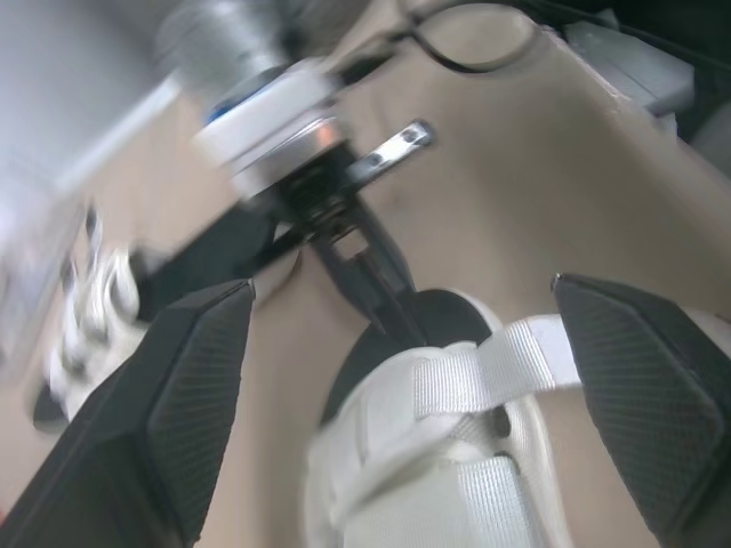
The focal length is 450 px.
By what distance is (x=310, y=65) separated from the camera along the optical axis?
156 millimetres

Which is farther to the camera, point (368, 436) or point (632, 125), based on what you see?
point (632, 125)

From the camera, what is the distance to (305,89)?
15.1 cm

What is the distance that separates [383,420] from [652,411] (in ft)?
0.306

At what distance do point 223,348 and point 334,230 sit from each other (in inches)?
5.30

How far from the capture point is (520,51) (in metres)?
0.313

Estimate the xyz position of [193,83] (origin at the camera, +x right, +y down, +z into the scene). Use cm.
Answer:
(-8.9, -9.6, 22.7)

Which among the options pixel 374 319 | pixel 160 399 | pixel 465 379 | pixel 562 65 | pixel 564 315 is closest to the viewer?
pixel 160 399

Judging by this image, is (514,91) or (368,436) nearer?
(368,436)

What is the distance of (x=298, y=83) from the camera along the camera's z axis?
0.150 m

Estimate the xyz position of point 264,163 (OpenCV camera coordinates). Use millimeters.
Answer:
(-36, -38, 156)

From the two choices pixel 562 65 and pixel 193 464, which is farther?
pixel 562 65

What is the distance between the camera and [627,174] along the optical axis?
224mm

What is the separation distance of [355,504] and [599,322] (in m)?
0.101

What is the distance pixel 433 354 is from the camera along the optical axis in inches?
6.18

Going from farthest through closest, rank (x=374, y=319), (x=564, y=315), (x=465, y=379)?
1. (x=374, y=319)
2. (x=465, y=379)
3. (x=564, y=315)

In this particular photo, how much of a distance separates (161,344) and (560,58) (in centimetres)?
31.1

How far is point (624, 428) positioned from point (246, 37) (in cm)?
21.5

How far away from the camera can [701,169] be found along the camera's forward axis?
0.205m

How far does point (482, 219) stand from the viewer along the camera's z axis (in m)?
0.260

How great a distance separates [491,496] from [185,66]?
0.228 m

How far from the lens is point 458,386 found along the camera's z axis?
14.0 centimetres

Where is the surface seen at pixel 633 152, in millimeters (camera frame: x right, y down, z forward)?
(135, -62, 229)
